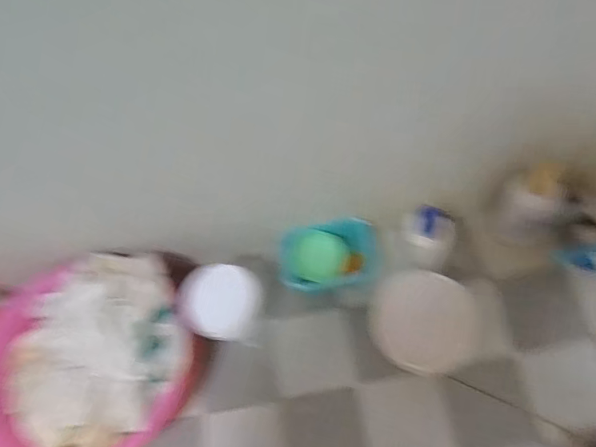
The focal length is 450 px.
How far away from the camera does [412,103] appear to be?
1079mm

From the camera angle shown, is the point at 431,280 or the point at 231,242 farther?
the point at 231,242

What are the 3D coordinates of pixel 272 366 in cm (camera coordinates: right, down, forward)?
(-4.9, 28.3, 91.1)

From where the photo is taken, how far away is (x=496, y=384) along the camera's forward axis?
786 millimetres

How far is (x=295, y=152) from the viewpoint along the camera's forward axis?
3.357 feet

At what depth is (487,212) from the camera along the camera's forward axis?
1.055 meters

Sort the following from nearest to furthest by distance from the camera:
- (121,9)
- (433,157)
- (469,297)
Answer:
(121,9), (469,297), (433,157)

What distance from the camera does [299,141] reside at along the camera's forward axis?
3.343 ft

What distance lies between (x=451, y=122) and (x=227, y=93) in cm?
53.7

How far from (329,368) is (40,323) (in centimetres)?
55.0

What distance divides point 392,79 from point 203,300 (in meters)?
0.664

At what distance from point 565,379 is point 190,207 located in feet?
2.598

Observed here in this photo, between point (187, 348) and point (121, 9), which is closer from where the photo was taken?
point (121, 9)

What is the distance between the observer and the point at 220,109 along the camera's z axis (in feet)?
2.908

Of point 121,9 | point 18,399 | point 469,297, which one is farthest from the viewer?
point 18,399

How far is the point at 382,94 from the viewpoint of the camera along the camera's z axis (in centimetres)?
107.0

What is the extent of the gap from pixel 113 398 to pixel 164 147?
1.428 feet

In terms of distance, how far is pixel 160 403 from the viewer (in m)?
0.800

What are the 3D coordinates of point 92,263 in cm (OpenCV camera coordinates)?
(-37.4, 7.4, 86.5)

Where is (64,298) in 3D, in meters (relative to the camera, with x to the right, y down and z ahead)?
(-0.431, 0.139, 0.880)

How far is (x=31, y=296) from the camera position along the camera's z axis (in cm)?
87.6

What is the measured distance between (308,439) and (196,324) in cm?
30.5

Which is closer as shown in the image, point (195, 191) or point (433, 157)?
point (195, 191)
